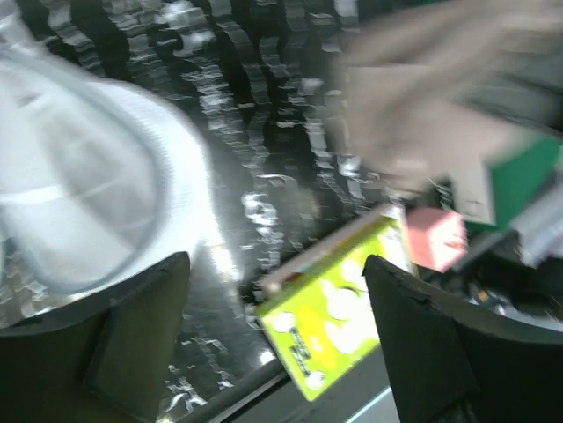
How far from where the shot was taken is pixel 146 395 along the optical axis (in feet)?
0.343

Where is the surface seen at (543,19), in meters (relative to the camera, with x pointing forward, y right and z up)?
(0.191, 0.146, 0.109)

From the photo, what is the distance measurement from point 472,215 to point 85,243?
48.3 centimetres

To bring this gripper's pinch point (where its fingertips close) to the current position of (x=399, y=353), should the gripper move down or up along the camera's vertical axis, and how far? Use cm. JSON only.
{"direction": "down", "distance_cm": 2.6}

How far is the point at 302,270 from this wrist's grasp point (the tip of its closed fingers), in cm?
24.1

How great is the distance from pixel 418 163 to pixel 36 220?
0.283 meters

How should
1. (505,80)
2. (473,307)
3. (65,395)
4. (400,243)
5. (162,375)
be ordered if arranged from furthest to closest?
(400,243)
(505,80)
(162,375)
(473,307)
(65,395)

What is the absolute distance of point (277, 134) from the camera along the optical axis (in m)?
0.372

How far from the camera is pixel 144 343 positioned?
10.2 cm

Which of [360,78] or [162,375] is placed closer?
[162,375]

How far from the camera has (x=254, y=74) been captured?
0.350 metres

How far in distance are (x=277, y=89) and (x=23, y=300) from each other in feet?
1.013

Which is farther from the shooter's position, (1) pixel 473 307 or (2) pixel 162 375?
(2) pixel 162 375

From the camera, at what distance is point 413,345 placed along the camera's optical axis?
9.9cm

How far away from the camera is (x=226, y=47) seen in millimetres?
332

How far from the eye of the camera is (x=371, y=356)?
1.612ft

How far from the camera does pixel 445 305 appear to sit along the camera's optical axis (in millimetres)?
89

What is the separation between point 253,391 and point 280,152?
289 millimetres

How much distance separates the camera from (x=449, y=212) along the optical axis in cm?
44.2

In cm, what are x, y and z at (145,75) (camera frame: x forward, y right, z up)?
(30.5, -12.3, 12.5)

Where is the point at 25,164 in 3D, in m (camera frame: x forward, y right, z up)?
(0.241, -0.182, 0.036)

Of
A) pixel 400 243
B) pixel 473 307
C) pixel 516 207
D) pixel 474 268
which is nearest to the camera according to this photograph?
pixel 473 307

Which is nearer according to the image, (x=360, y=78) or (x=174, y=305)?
(x=174, y=305)

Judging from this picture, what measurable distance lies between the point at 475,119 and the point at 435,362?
18.5cm

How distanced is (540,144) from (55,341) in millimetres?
639

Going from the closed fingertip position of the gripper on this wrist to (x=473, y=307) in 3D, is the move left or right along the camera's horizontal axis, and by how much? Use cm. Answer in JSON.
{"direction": "right", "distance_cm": 5.2}

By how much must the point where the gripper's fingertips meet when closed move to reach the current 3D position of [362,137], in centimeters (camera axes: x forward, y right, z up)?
(9.9, 6.0, 7.5)
